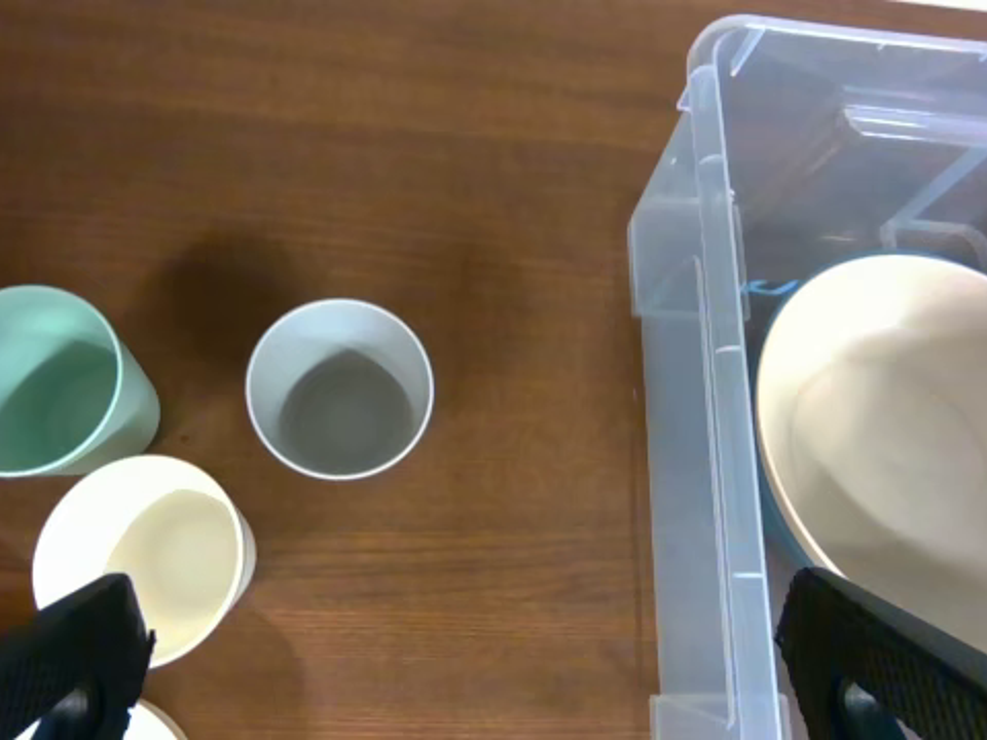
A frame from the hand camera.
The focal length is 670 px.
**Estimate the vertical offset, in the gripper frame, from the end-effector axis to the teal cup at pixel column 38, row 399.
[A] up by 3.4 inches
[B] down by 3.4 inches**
B

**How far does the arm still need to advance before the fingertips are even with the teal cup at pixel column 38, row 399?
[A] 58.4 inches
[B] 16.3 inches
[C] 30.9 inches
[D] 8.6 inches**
D

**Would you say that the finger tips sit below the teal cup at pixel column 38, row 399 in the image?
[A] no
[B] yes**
B

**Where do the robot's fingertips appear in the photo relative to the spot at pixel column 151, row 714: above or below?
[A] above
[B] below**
A

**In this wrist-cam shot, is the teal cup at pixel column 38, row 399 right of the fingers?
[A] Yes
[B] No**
B

